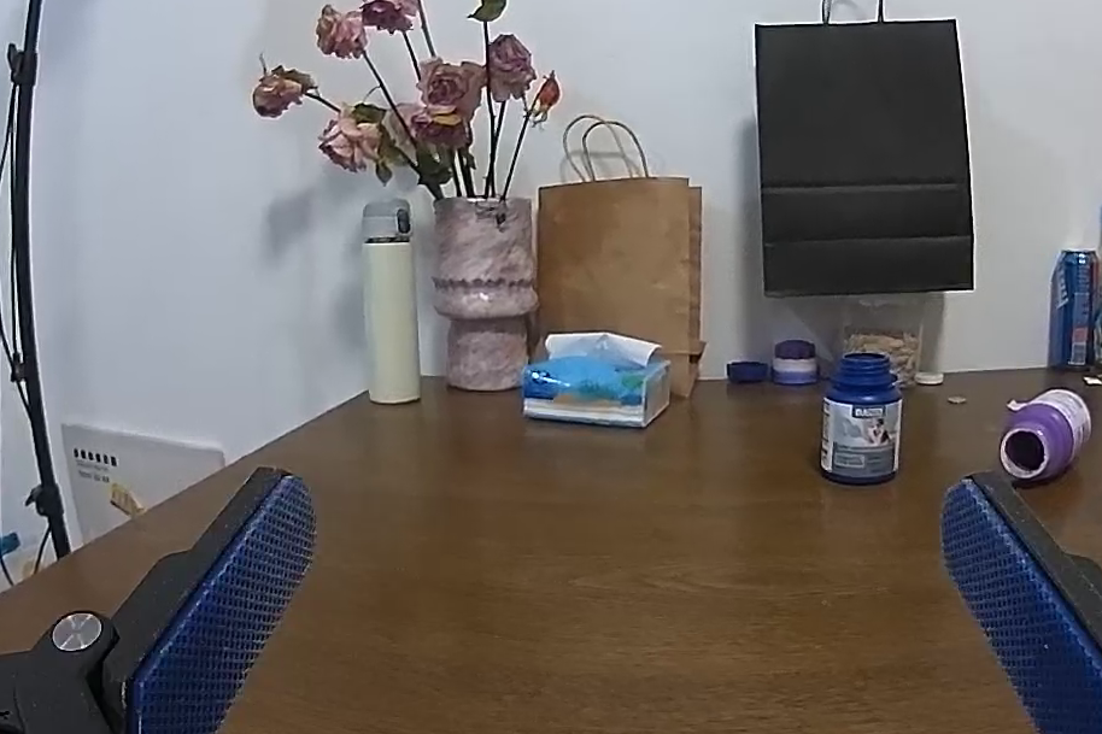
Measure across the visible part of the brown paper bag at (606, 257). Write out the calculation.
Actual size ≈ 21.1 cm
Endpoints: (538, 258), (701, 256)
Apparent size = √((701 - 538)² + (258 - 256)²) = 163 px
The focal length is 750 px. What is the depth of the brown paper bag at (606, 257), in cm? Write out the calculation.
Distance from the camera = focal length · actual size / apparent size = 750 · 21.1 / 163 = 97.1 cm
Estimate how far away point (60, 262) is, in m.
1.08
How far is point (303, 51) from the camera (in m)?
1.02
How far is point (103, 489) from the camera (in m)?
1.09
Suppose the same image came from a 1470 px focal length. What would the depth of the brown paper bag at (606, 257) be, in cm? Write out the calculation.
Distance from the camera = focal length · actual size / apparent size = 1470 · 21.1 / 163 = 190.3 cm
